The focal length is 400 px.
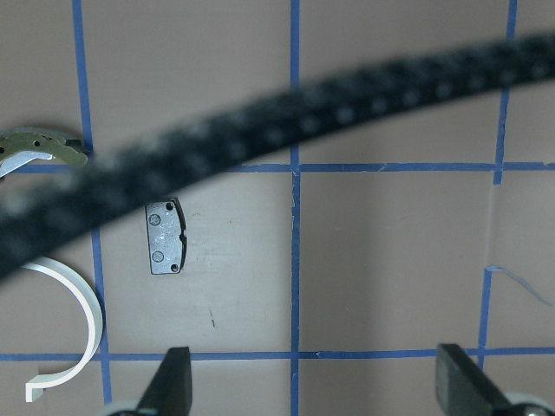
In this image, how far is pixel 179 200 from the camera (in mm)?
479

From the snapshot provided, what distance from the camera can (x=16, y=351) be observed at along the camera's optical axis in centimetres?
50.6

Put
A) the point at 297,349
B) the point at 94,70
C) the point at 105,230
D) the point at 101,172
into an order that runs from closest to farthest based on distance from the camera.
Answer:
the point at 101,172, the point at 94,70, the point at 105,230, the point at 297,349

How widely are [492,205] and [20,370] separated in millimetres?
626

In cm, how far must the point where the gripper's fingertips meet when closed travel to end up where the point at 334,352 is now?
38.2

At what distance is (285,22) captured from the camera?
1.470 feet

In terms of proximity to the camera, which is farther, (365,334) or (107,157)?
(365,334)

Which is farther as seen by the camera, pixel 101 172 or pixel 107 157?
pixel 107 157

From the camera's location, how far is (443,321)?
51.3 cm

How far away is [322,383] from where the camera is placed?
523mm

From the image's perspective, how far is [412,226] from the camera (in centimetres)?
49.0

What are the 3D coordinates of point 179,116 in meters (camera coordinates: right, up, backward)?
(-0.115, 0.107, -0.463)

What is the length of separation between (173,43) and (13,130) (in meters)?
0.201

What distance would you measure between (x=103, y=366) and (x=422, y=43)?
55.1 cm

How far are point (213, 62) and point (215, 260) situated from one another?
231 millimetres

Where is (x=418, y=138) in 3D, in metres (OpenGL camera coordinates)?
(0.163, 0.084, -0.473)

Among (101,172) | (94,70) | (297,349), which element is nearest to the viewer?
(101,172)

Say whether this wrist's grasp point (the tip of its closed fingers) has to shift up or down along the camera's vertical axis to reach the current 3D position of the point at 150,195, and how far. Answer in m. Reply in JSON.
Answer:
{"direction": "up", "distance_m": 0.062}

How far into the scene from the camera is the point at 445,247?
0.496m

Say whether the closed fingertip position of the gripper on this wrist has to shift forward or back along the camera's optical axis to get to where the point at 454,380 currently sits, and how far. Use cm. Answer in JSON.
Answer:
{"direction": "back", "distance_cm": 3.1}

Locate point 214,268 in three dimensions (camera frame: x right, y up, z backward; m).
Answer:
(-0.080, -0.072, -0.494)

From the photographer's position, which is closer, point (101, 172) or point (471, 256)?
point (101, 172)

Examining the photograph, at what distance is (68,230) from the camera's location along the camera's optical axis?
11.6 centimetres

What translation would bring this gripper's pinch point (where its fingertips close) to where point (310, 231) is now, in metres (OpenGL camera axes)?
(0.025, 0.030, -0.328)

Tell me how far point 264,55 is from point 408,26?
0.165 m

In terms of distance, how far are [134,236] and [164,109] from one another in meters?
0.155

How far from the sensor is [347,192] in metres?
0.481
